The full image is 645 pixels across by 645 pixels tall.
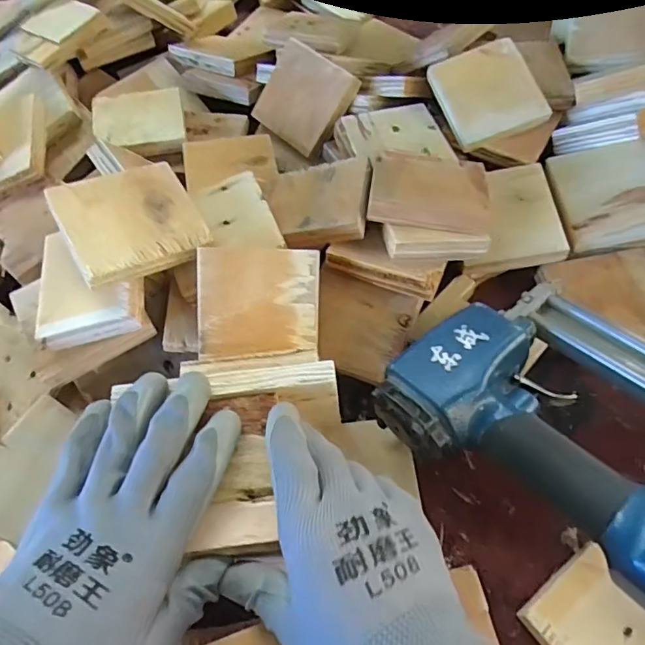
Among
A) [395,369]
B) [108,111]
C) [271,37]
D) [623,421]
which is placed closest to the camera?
[395,369]

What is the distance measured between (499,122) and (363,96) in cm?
13.0

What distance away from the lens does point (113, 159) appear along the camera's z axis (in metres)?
0.429

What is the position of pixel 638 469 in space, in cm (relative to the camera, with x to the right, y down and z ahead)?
(22.6, 10.5, 36.8)

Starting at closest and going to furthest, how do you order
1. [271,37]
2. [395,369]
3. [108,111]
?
[395,369]
[108,111]
[271,37]

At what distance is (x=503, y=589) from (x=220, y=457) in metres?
0.207

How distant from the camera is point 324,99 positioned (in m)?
0.488

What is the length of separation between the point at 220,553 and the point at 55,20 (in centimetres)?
60.7

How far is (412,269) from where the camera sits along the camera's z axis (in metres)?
0.382

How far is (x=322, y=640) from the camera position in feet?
0.728

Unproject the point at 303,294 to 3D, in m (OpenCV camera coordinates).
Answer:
(-0.014, -0.020, 0.369)

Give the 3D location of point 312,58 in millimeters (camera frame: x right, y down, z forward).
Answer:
(-10, -252, 491)

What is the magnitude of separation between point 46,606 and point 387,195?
1.035ft

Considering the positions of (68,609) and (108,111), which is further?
(108,111)

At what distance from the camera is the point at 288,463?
0.274 metres

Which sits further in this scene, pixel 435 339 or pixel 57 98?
pixel 57 98

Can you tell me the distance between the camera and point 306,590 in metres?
0.229

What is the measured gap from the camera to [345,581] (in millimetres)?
223

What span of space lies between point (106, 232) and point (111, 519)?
0.186m

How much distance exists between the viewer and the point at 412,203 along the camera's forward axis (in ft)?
1.243

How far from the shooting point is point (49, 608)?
0.228 m

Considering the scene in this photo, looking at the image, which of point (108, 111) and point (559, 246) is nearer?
point (559, 246)

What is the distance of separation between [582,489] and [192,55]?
1.844 ft
